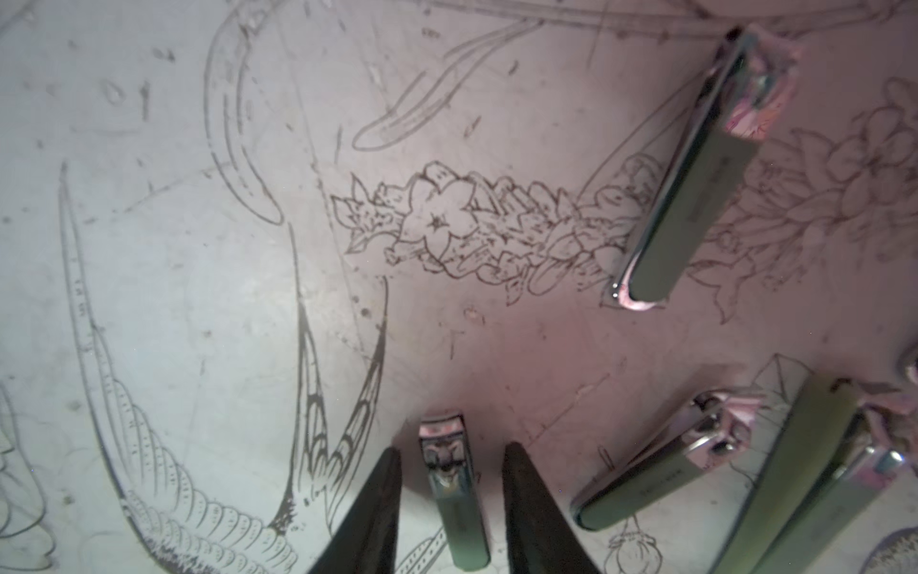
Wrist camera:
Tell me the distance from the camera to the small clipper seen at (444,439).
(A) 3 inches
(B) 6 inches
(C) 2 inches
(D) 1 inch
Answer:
(A) 3 inches
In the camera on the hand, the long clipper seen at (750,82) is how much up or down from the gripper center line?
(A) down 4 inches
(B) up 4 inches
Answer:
(B) up 4 inches
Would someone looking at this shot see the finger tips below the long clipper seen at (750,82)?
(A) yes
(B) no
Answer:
(A) yes
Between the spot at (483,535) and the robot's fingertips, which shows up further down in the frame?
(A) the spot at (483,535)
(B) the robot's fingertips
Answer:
(A) the spot at (483,535)
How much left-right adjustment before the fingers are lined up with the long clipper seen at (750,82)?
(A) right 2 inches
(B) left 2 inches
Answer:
(A) right 2 inches
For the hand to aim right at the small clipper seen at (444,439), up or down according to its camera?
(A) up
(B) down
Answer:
(A) up
